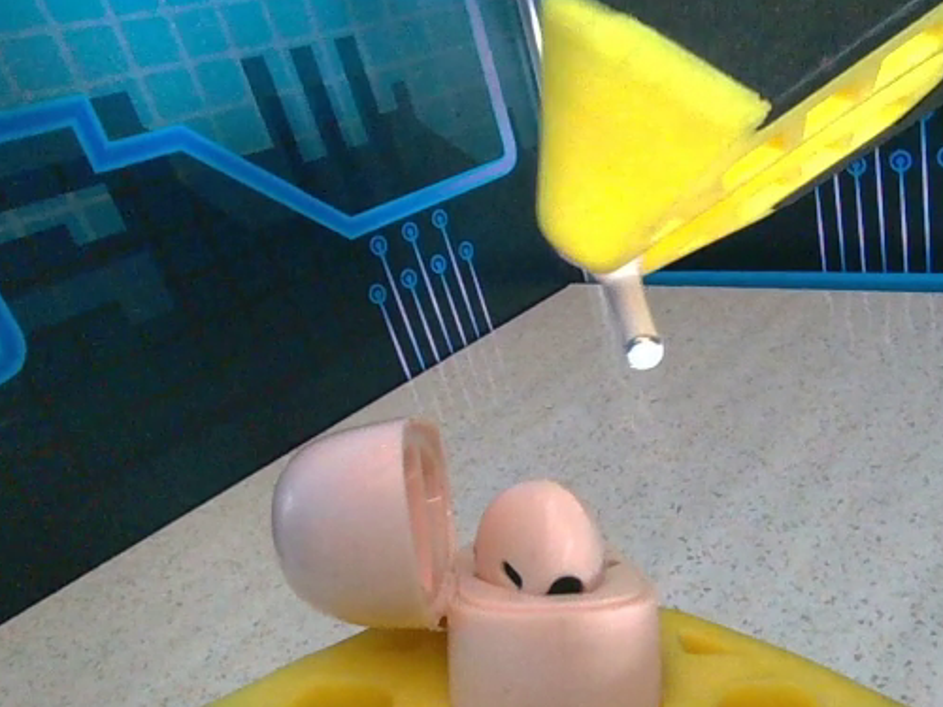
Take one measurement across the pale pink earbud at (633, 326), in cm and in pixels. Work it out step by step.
Physical size: about 1.6 cm
Edges: (617, 272), (646, 367)
Size in pixels = sqrt((646 - 617)^2 + (367 - 272)^2) = 99 px
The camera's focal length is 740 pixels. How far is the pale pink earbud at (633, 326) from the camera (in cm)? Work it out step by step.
Distance = focal length * physical size / size in pixels = 740 * 1.6 / 99 = 12.0 cm
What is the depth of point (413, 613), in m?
0.066
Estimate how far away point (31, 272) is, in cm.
47.4
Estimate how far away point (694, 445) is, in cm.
45.6
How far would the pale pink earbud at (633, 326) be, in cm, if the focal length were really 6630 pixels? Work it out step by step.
Distance = focal length * physical size / size in pixels = 6630 * 1.6 / 99 = 107.2 cm
